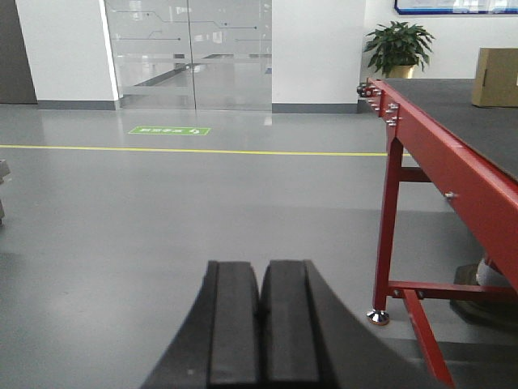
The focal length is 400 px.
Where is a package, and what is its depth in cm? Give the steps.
Position in the image: (494, 77)
Opposite edges: (494, 48), (494, 106)
Span in the image = 106 - 48 = 58 px
Actual span ≈ 15.6 cm
Distance from the camera = focal length · actual span / span in the image = 400 · 15.6 / 58 = 107.6 cm
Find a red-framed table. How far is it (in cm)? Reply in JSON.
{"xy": [454, 163], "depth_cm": 75.1}
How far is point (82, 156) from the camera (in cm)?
307.5
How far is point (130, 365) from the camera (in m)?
1.226
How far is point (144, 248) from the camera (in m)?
1.833
